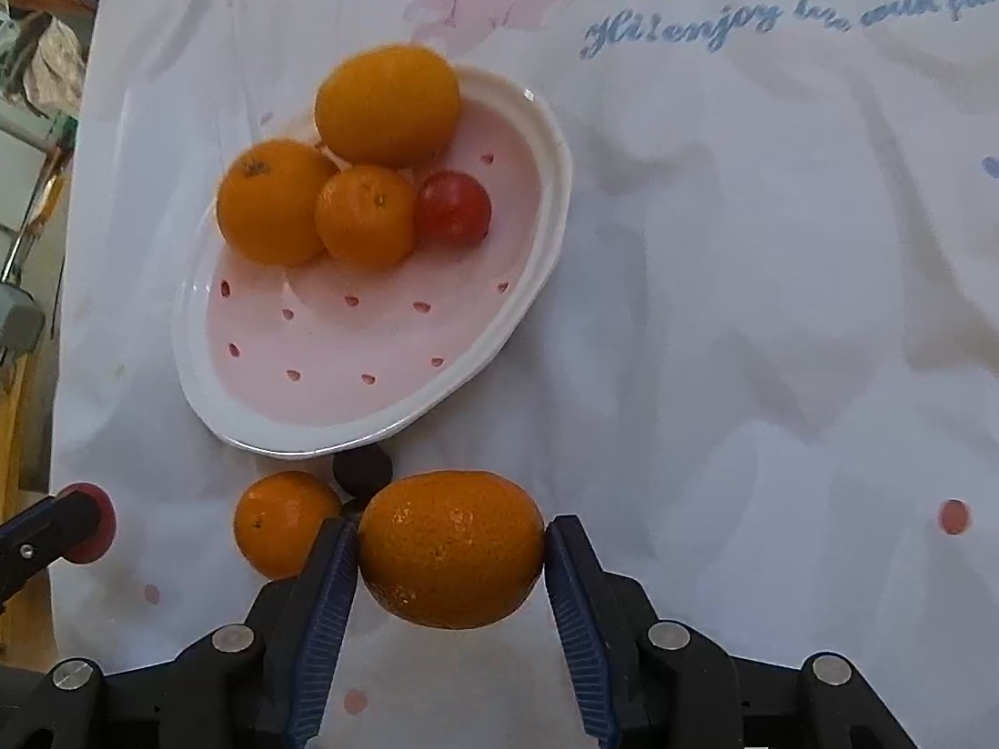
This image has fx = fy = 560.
Was the camera aimed too far left to have the white printed cloth near <864, 62> centred?
yes

Would the left arm have the shorter reach to the white printed cloth near <864, 62>, if arms stood at the photo's left and right edges?
no

